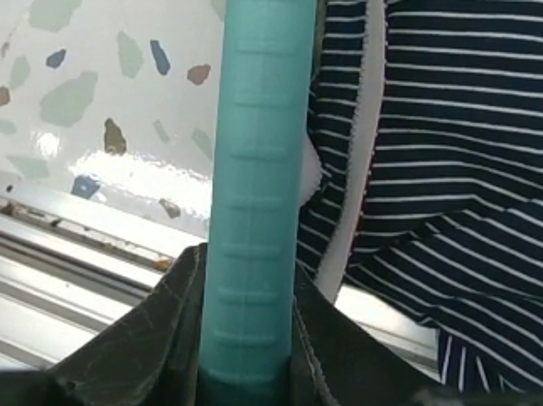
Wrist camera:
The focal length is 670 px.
* **measured depth of the spot at (528, 14):** 9.4 inches.
* **the spot at (277, 145) or the spot at (184, 101) in front:** The spot at (277, 145).
* **closer: the spot at (24, 16) or the spot at (427, 268):** The spot at (427, 268).
* **distance camera to the spot at (209, 132):** 11.3 inches.
* **distance between the spot at (528, 14) and the spot at (209, 132):** 5.3 inches.
* **the spot at (36, 68) depth estimate:** 12.0 inches.
